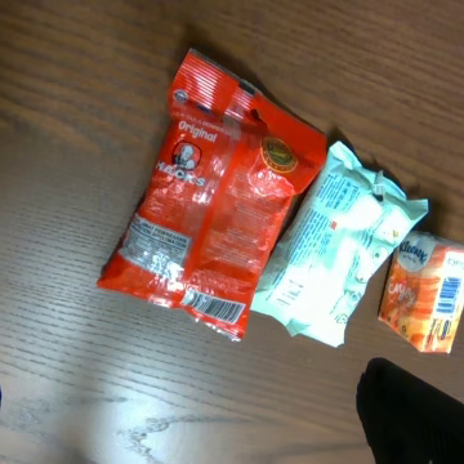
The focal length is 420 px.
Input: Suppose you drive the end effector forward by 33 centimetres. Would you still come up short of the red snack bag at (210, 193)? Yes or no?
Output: No.
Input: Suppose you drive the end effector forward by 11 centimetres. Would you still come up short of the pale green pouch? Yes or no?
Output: Yes.
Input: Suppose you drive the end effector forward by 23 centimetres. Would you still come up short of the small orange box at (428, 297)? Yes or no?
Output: No.
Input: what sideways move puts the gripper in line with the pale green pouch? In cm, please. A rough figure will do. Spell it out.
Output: Right eleven centimetres.
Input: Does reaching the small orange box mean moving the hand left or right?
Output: Right.
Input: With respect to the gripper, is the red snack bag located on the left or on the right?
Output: Right.
